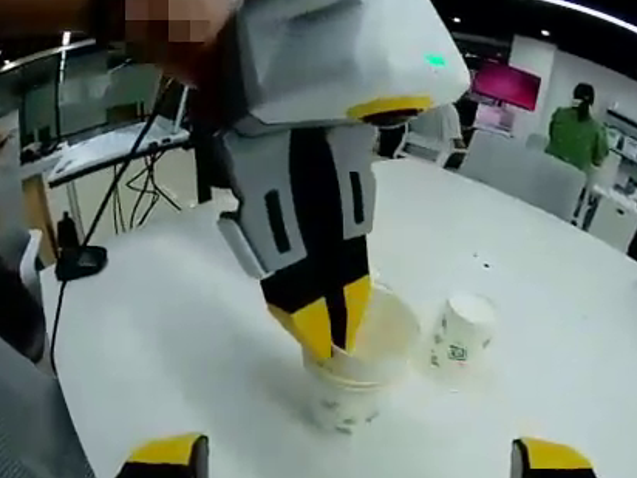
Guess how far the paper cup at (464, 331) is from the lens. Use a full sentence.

The z-distance from the camera to the paper cup at (464, 331) is 28.2 centimeters.

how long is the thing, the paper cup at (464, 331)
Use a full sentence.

Physically, the paper cup at (464, 331) is about 7.9 centimeters in length.

